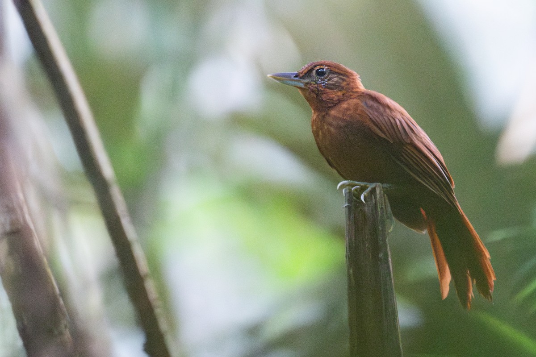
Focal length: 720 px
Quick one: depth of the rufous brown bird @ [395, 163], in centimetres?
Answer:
Approximately 37.3 cm.
